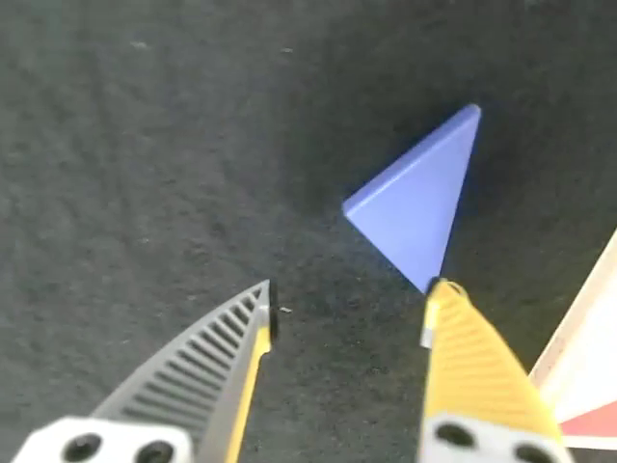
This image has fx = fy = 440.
> Distance of the purple triangle at pixel (x=416, y=198) from the lens, in cm?
12.8 cm
> Report the point-to-point distance between the purple triangle at pixel (x=416, y=198) and the surface at (x=547, y=357). Report lengths in cm.
9.4 cm
> Is the distance from the camera to the surface at (x=504, y=108) greater than the distance to the surface at (x=71, y=303)? Write 1 for yes and 0 for no.
0
> Distance from camera to the surface at (x=547, y=357): does it exceed 10 cm? Write 1 for yes and 0 for no.
1
> The surface at (x=238, y=68) — depth, in cm?
10.7 cm
